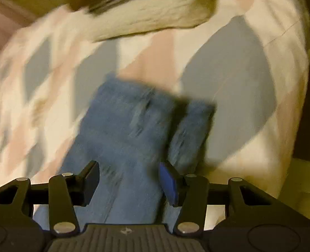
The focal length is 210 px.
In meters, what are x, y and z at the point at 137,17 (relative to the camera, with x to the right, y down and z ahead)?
(-0.026, -0.189, 0.334)

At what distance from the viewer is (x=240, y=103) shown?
223 mm

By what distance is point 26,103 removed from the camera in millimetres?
531

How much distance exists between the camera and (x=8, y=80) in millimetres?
765

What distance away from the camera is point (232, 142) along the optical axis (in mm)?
215

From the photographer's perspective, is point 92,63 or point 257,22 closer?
point 257,22

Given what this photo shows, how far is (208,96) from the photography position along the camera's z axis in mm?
250

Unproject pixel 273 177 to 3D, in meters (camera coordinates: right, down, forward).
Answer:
(0.125, 0.054, 0.190)

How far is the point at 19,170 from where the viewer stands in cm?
47.0

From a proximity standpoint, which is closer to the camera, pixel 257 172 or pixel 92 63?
pixel 257 172

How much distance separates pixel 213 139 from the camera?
8.93 inches

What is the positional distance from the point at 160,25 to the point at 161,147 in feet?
0.72

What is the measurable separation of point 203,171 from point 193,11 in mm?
222

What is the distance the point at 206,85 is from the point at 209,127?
6.1 centimetres

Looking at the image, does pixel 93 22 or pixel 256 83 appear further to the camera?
pixel 93 22

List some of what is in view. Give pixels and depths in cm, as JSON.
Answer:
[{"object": "quilt", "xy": [227, 75], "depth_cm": 24.6}]

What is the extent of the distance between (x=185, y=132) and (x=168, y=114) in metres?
0.03

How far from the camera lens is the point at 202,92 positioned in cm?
26.0
